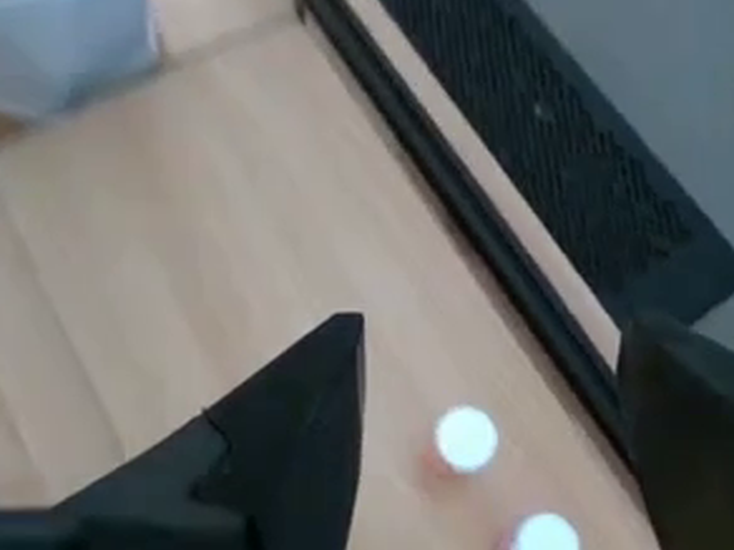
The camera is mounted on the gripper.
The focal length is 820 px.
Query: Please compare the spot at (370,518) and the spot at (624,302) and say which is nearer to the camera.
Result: spot at (370,518)
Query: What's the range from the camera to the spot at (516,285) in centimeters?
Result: 46.9
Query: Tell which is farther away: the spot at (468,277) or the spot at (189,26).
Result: spot at (189,26)
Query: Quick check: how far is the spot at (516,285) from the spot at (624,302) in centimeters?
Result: 35.3
